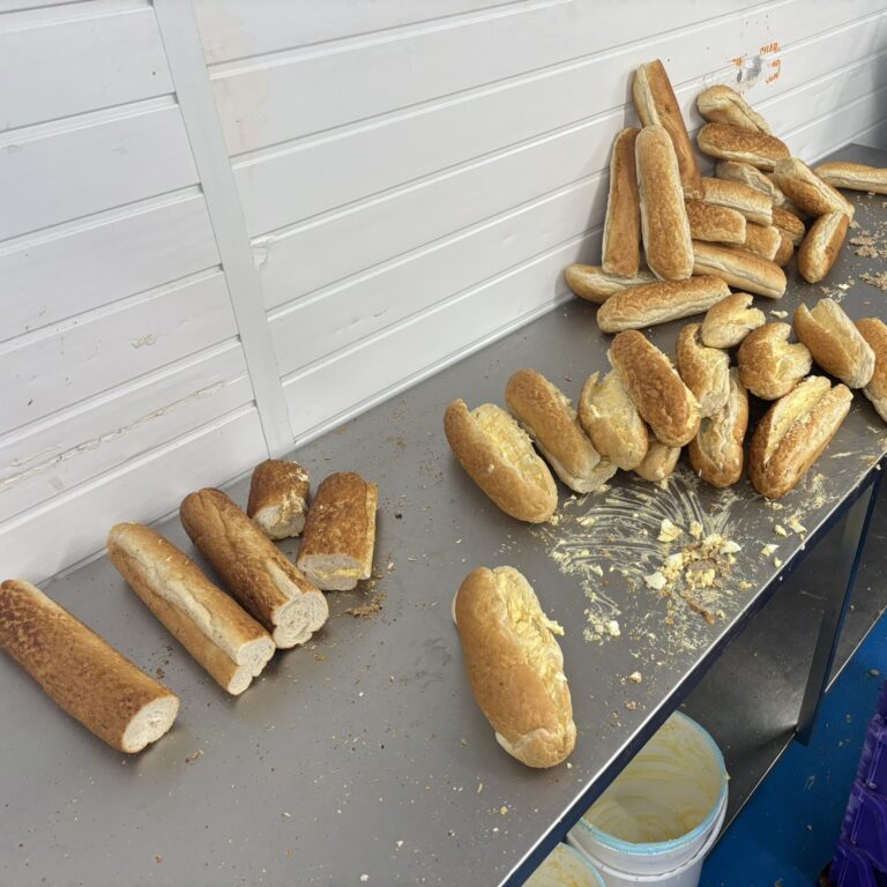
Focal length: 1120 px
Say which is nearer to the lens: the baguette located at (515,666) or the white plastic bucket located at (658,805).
baguette

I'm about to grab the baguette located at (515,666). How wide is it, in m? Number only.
0.087

